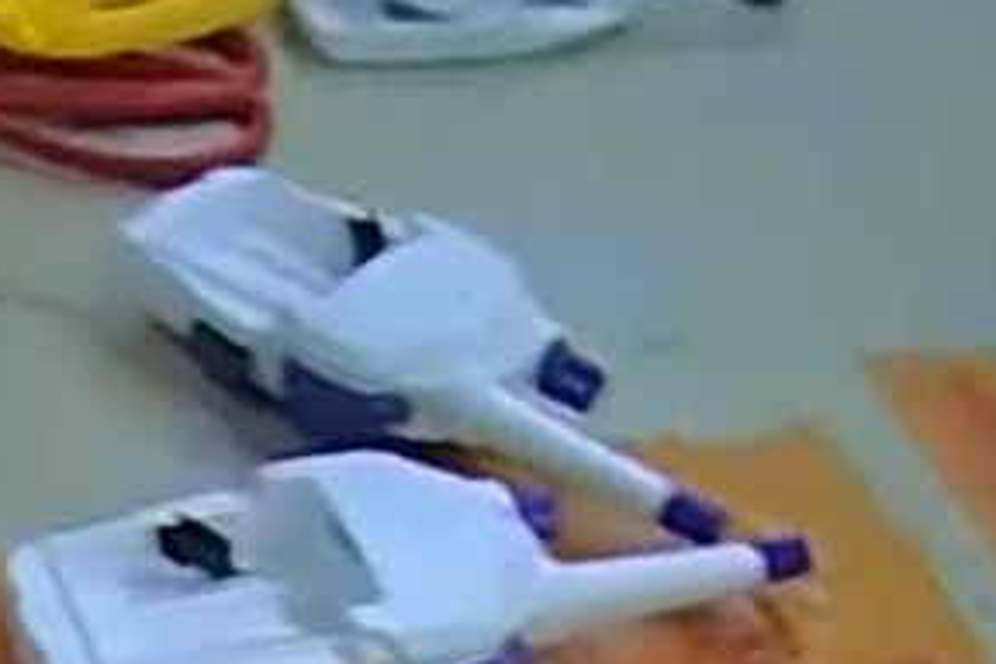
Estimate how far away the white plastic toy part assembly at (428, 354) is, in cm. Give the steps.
Endpoints: (123, 223), (729, 535)
Actual size ≈ 16.1 cm
Apparent size = √((729 - 123)² + (535 - 223)²) = 682 px
Focal length ≈ 2260 px
Distance from the camera = focal length × actual size / apparent size = 2260 × 16.1 / 682 = 53.4 cm
